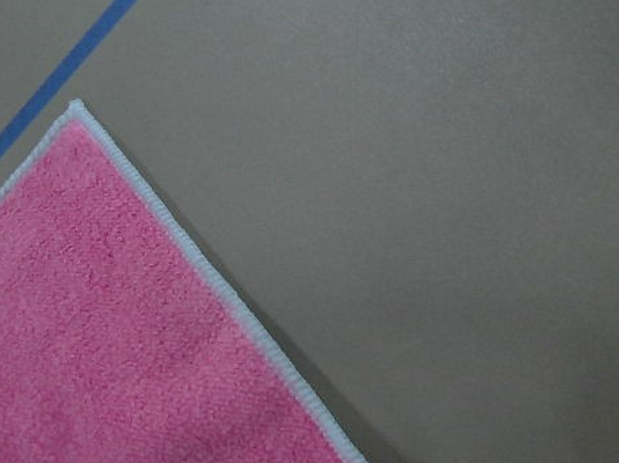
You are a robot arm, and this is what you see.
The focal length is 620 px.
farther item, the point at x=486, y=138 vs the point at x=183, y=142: The point at x=183, y=142
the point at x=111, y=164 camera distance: 25.2 centimeters
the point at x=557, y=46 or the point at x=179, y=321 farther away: The point at x=179, y=321
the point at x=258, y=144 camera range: 23.2 centimeters
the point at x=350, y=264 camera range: 21.0 centimeters
